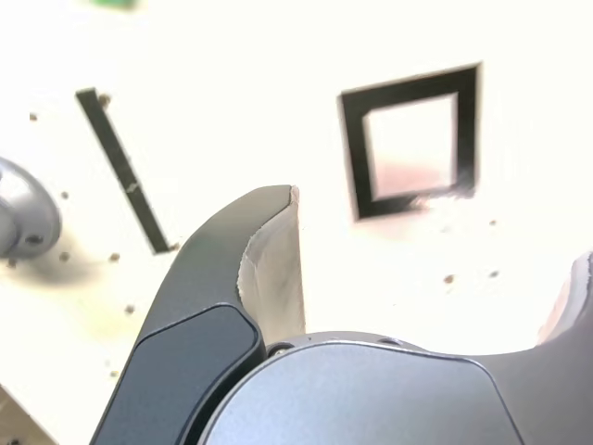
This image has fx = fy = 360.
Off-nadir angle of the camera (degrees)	30
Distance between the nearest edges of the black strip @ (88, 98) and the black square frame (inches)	6.8
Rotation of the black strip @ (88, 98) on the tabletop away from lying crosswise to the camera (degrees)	77
